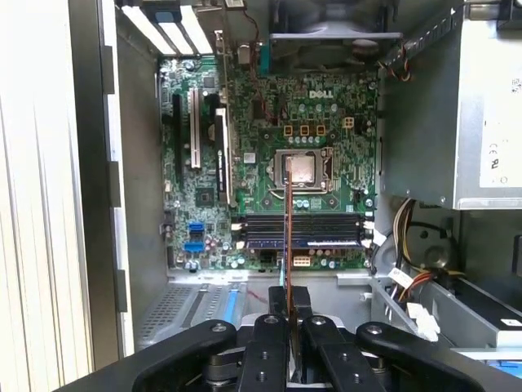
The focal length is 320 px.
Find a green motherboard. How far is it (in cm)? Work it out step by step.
Position in the image: (311, 122)
Endpoints: (163, 163), (374, 163)
Span in the image = 374 - 163 = 211 px
True span: about 24.3 cm
Distance from the camera = focal length * true span / span in the image = 320 * 24.3 / 211 = 36.9 cm
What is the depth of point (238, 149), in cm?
35.3
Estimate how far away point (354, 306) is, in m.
0.41
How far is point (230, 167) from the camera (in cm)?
30.1
